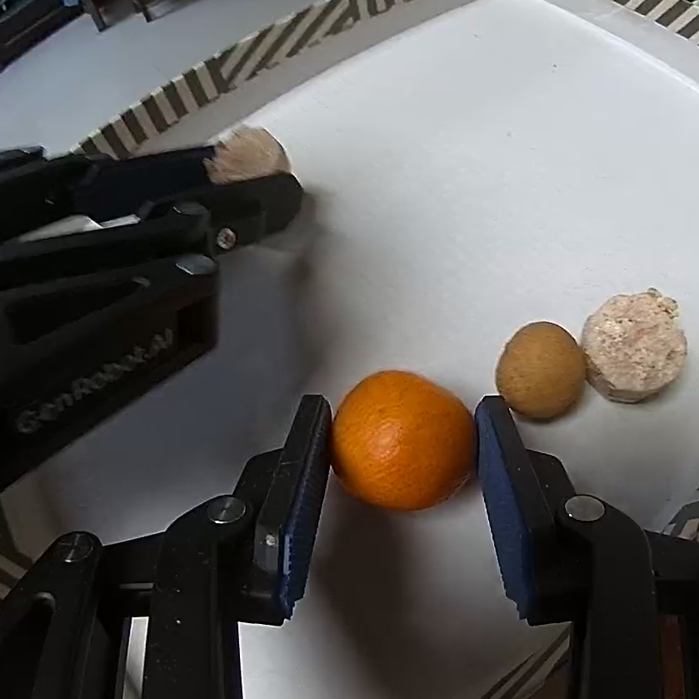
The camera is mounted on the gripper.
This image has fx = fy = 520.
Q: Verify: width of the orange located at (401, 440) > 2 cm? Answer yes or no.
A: Yes
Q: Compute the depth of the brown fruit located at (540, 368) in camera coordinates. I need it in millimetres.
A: 119 mm
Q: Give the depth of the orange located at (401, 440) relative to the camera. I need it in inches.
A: 4.0 in
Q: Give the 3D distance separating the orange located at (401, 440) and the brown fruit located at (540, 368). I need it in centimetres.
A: 3.9 cm
